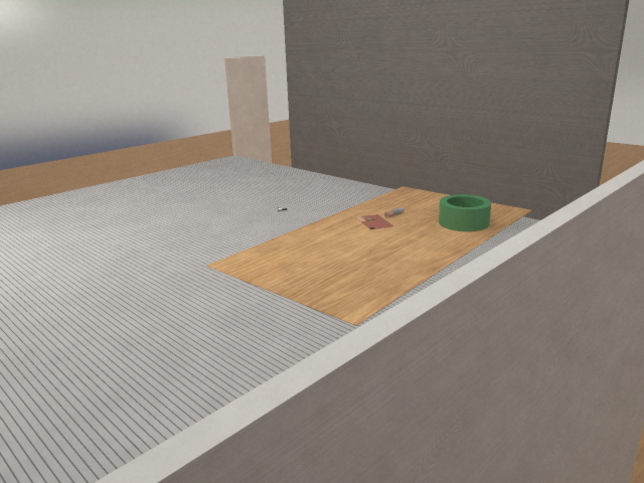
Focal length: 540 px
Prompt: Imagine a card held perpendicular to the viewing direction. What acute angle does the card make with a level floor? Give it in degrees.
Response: 69

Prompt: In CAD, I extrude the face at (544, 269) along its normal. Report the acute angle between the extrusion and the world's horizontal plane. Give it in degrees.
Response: 0

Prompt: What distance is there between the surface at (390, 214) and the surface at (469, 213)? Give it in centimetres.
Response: 18.0

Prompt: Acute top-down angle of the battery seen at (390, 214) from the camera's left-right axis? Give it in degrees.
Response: 38

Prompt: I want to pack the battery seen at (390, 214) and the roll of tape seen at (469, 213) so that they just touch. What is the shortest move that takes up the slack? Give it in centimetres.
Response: 8.6

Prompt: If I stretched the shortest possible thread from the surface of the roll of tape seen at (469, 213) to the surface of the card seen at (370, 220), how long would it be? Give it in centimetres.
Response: 9.8

